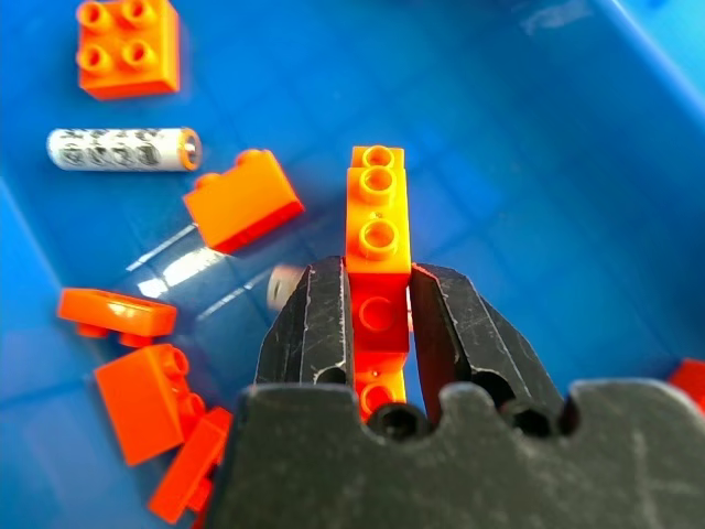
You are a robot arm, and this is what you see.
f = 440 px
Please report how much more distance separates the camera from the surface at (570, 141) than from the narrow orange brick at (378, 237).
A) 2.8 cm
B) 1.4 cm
A
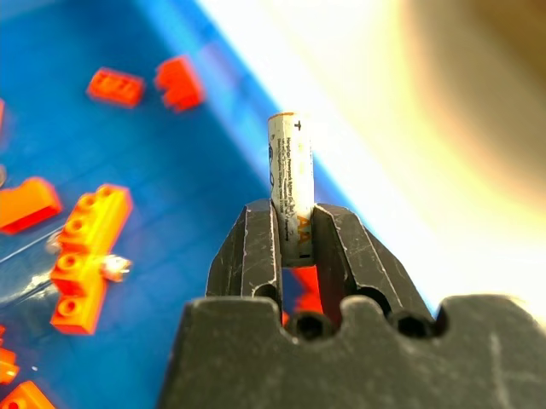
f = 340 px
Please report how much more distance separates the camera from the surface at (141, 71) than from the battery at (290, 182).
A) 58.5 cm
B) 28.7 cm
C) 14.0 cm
C
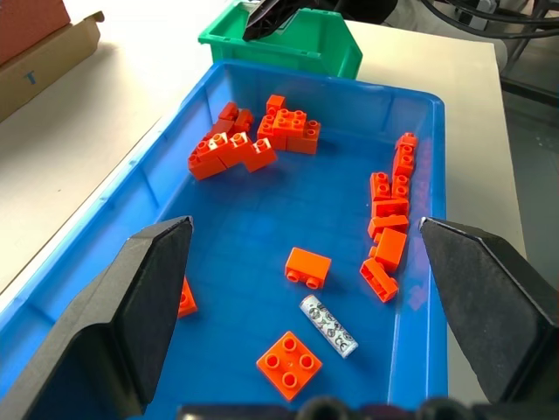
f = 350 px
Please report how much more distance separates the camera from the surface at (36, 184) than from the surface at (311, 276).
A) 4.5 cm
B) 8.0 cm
B
